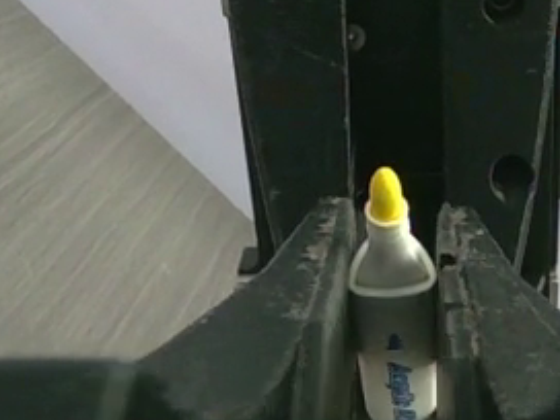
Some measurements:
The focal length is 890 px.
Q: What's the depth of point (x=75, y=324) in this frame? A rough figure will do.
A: Point (x=75, y=324) has a depth from the camera of 51 centimeters.
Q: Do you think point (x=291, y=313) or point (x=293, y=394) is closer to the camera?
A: Looking at point (x=291, y=313) and point (x=293, y=394), the camera sits closer to point (x=293, y=394).
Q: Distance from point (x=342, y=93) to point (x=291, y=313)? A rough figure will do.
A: Going straight from point (x=291, y=313) to point (x=342, y=93) covers 8 centimeters.
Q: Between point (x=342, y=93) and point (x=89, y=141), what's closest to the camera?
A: Of the two, point (x=342, y=93) and point (x=89, y=141), the one nearest the camera is point (x=342, y=93).
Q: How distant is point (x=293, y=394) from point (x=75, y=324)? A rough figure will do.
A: Measured in 3D, the distance from point (x=75, y=324) to point (x=293, y=394) is 46 centimeters.
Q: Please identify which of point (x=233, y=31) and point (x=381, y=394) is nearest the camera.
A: Of the two, point (x=233, y=31) and point (x=381, y=394), the one nearest the camera is point (x=381, y=394).
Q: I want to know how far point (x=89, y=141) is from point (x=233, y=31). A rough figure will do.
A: Measured point to point, point (x=89, y=141) and point (x=233, y=31) are 50 centimeters apart.
